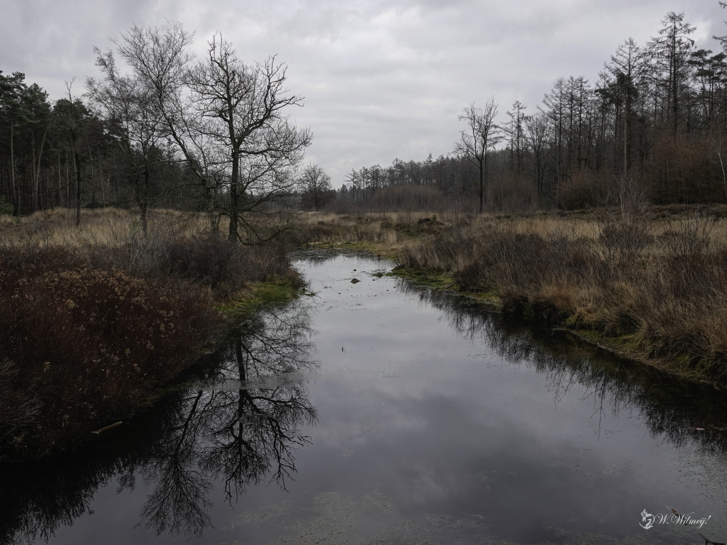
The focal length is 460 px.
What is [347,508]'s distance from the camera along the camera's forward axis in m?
3.48

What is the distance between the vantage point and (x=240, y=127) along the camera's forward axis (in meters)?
13.1

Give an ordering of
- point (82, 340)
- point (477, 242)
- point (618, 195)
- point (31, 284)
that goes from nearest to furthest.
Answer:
point (82, 340), point (31, 284), point (618, 195), point (477, 242)

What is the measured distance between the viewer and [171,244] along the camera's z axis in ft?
35.1

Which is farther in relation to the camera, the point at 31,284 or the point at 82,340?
the point at 31,284

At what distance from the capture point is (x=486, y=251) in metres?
13.4

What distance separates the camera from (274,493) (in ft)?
12.3

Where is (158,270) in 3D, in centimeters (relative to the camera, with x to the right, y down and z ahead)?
(-394, -3, 885)

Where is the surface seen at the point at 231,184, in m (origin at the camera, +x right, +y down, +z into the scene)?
(-3.76, -2.49, 13.09)

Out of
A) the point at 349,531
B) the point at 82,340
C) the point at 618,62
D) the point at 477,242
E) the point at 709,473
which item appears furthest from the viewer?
the point at 618,62

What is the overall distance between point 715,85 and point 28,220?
152 feet

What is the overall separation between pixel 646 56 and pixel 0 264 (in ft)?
126

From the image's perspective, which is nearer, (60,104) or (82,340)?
(82,340)

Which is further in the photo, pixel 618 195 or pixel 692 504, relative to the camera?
pixel 618 195

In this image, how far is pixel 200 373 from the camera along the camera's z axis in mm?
6457

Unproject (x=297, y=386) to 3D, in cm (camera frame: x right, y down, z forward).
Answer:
(-87, 150, 605)

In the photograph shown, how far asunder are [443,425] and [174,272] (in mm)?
7181

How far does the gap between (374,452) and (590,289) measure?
5927 mm

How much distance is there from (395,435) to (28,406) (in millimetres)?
3294

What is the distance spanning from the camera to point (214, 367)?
6734mm

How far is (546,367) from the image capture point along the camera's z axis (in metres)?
6.77

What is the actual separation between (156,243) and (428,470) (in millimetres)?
7786

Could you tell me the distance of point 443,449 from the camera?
4.38 m
